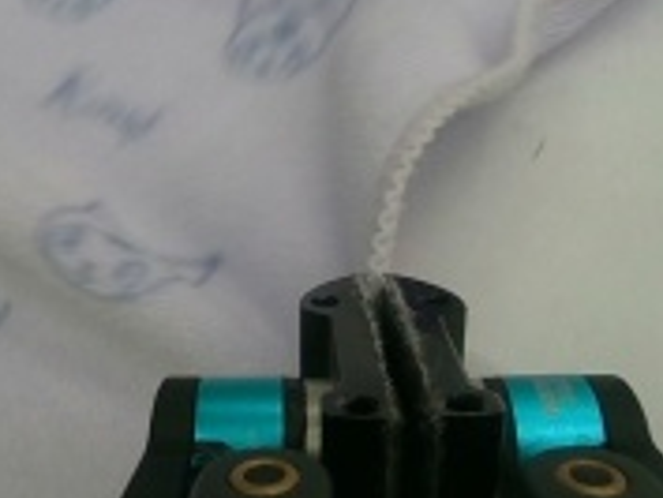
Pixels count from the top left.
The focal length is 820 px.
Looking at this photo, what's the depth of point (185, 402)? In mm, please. about 80 mm
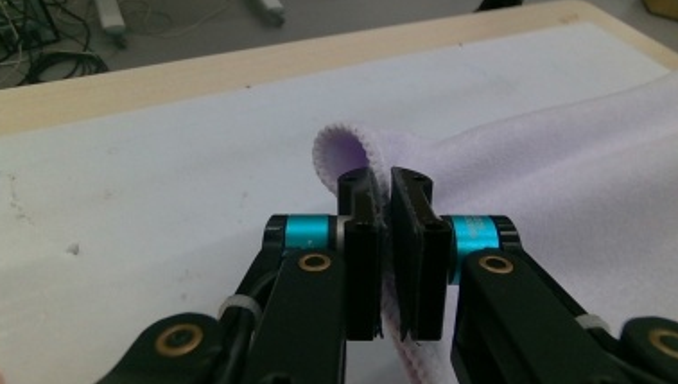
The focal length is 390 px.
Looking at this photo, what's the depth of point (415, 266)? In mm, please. about 81 mm
